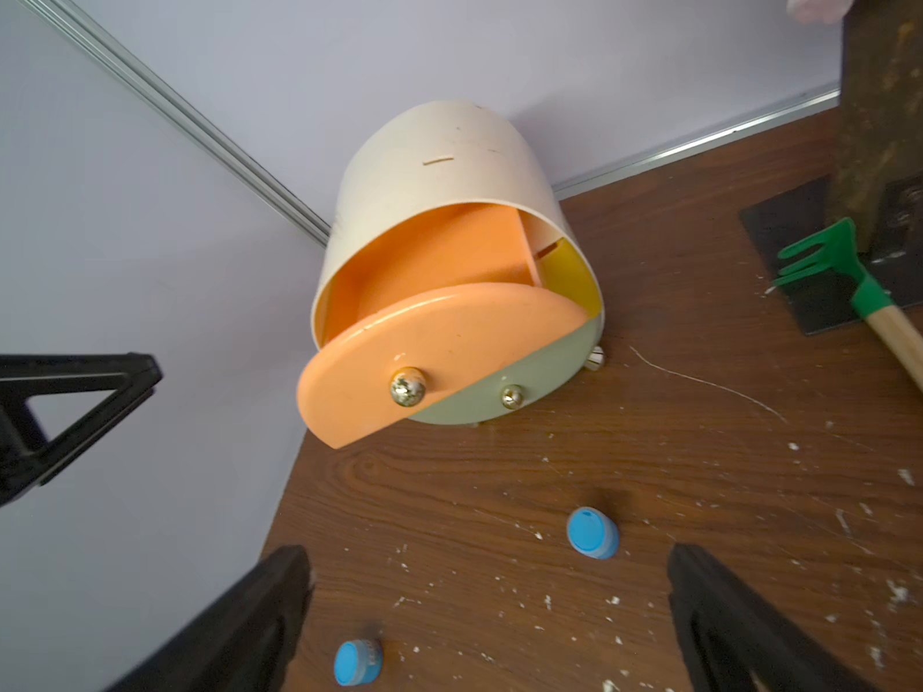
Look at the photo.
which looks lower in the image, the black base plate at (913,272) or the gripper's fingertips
The gripper's fingertips
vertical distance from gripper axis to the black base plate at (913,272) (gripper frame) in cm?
0.5 cm up
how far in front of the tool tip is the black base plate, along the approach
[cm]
About 22.6 cm
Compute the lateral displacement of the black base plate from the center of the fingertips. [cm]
33.5 cm to the right
